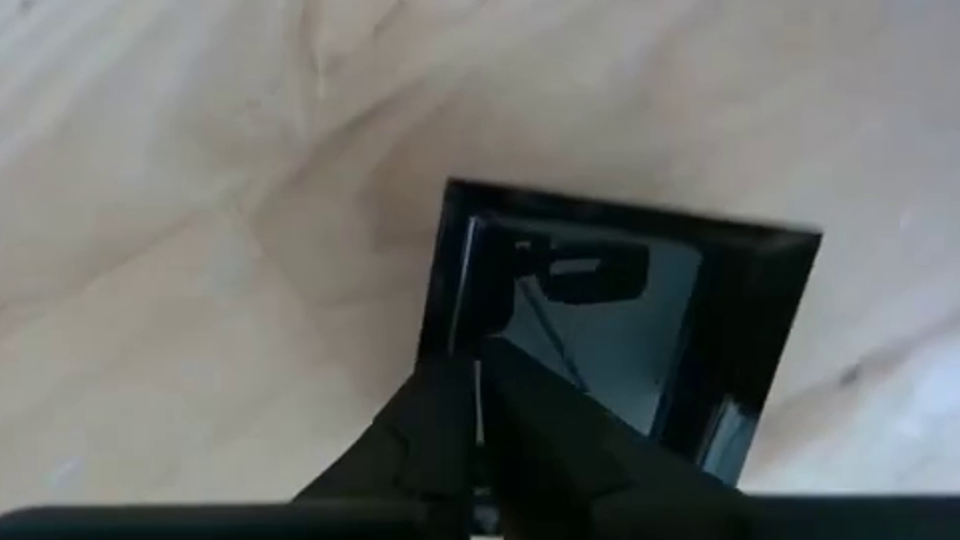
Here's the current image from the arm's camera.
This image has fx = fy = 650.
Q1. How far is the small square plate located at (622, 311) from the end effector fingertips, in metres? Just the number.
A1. 0.031

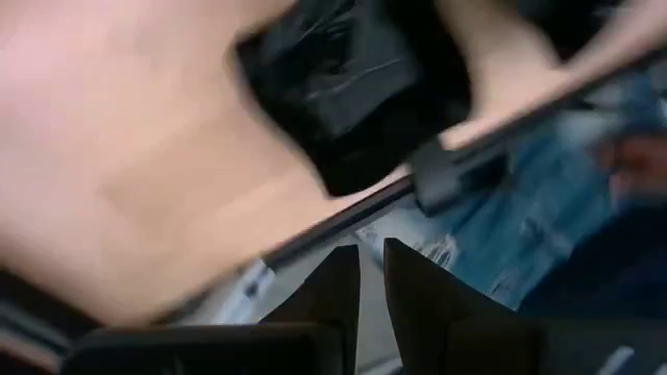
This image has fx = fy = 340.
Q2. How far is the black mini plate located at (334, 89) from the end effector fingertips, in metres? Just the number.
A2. 0.082

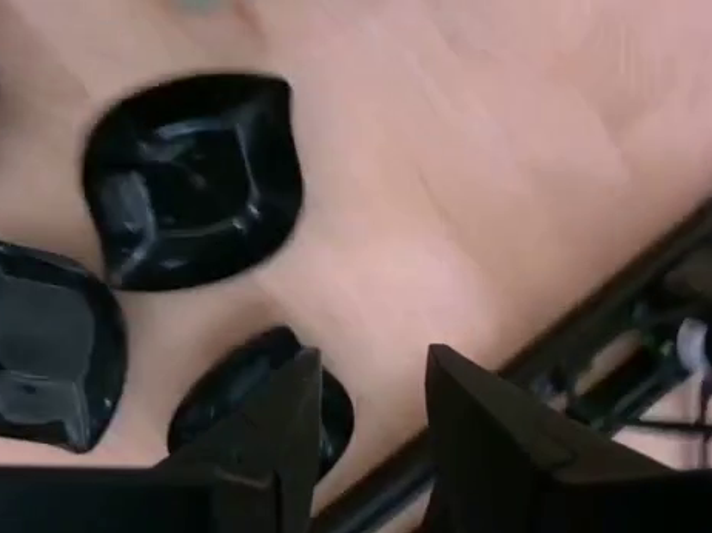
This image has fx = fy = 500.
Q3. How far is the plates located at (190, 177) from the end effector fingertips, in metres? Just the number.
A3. 0.115

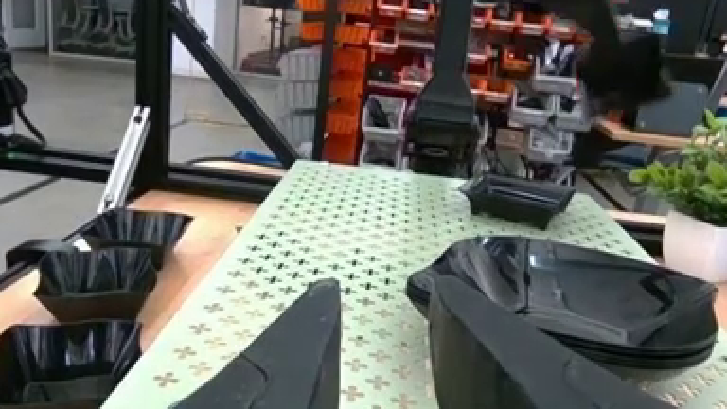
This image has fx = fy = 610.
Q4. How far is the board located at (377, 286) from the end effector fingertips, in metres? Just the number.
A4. 0.158

